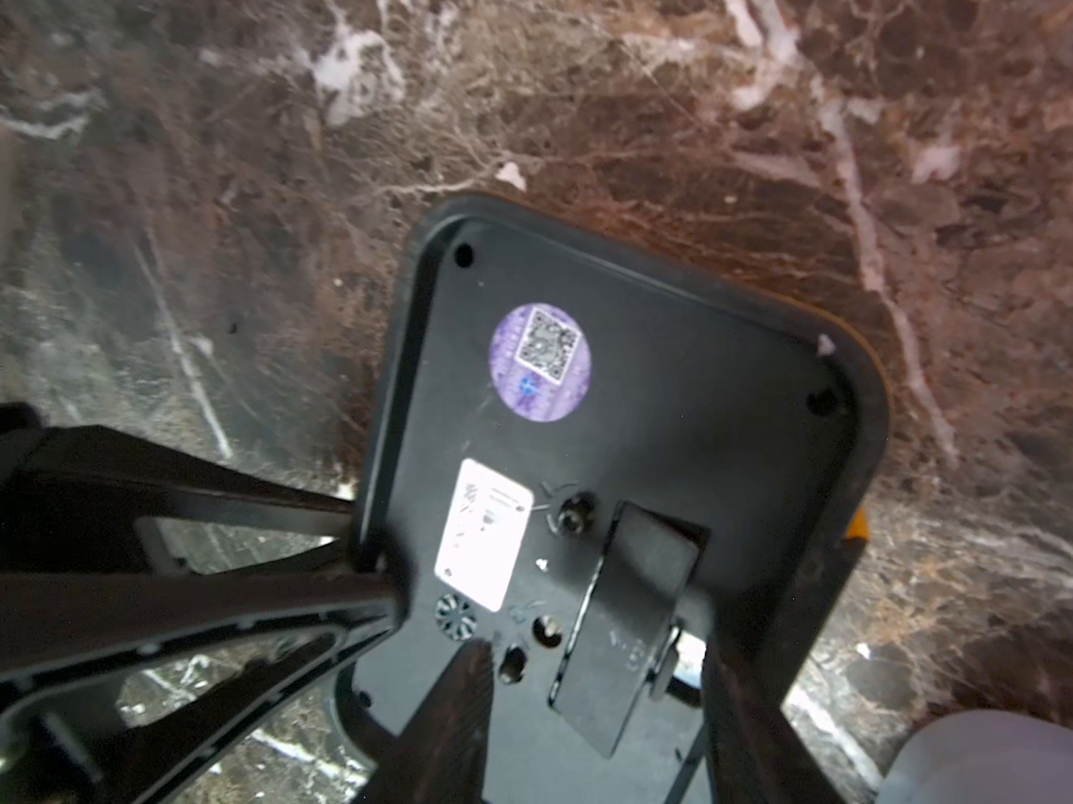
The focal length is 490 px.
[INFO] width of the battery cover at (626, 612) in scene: 2.0 centimetres
